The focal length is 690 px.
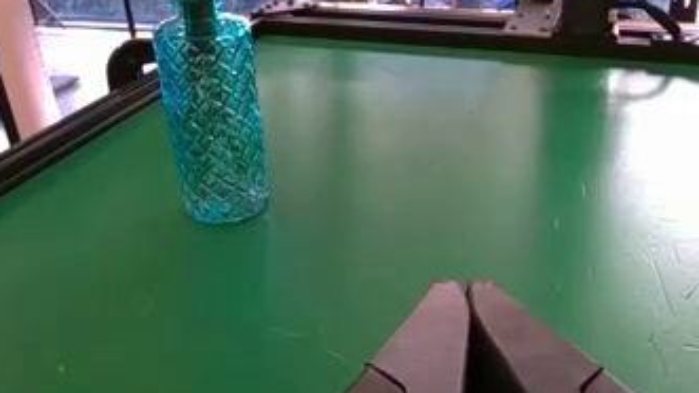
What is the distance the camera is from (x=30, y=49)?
2243mm

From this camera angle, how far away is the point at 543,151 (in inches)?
19.45

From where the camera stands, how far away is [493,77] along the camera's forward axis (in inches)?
25.19

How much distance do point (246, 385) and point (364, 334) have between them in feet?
0.196

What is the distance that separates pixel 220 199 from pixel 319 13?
1.522 ft

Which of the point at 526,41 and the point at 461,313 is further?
the point at 526,41

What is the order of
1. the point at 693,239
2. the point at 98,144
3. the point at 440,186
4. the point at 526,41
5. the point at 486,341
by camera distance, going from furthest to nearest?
the point at 526,41 > the point at 98,144 > the point at 440,186 > the point at 693,239 > the point at 486,341

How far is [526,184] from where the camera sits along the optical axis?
17.69 inches

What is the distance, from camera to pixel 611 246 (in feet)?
1.252

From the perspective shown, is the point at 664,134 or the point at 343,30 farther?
the point at 343,30

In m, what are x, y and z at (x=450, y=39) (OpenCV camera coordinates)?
(0.110, -0.169, 0.730)

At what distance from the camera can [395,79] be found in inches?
25.32

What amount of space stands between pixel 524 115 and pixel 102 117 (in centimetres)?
34.5

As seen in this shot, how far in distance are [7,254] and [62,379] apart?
0.126 m

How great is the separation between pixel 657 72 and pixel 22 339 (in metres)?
0.574

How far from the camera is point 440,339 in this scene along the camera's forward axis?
0.082 meters

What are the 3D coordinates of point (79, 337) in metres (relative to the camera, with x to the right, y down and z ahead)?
(-0.129, 0.068, 0.339)

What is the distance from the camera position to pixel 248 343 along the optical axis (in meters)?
0.329

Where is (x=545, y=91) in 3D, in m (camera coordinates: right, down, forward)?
(0.177, -0.094, 0.600)

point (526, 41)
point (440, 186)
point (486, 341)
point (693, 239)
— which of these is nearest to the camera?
point (486, 341)

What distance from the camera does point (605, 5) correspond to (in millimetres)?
663

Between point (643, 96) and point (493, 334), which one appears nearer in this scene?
point (493, 334)
